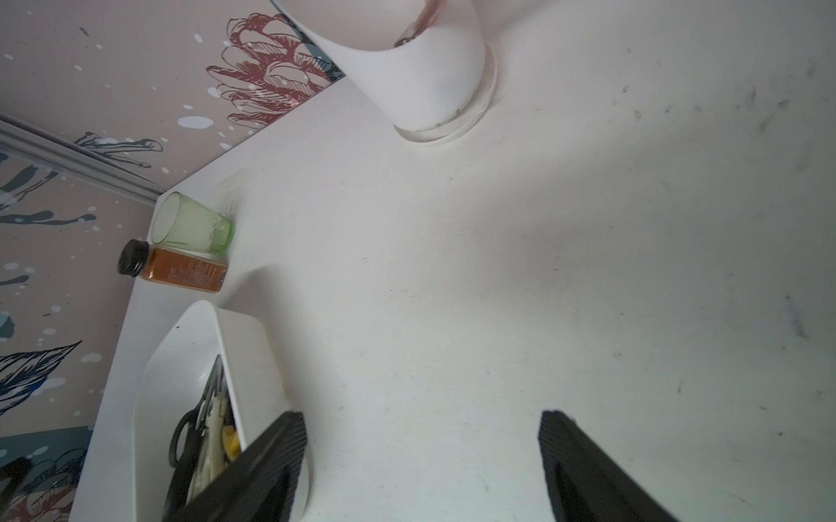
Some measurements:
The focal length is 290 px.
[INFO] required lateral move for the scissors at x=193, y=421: left
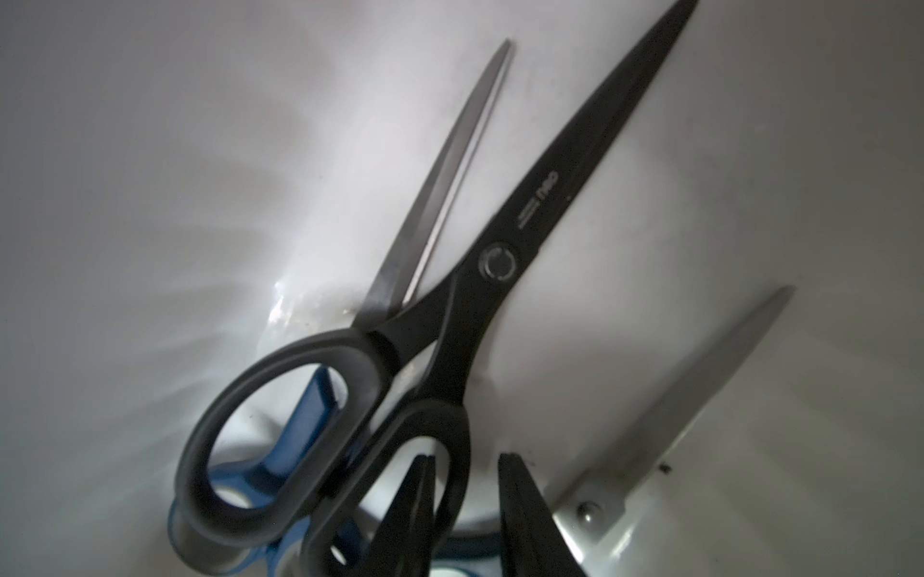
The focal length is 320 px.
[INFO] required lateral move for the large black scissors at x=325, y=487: left
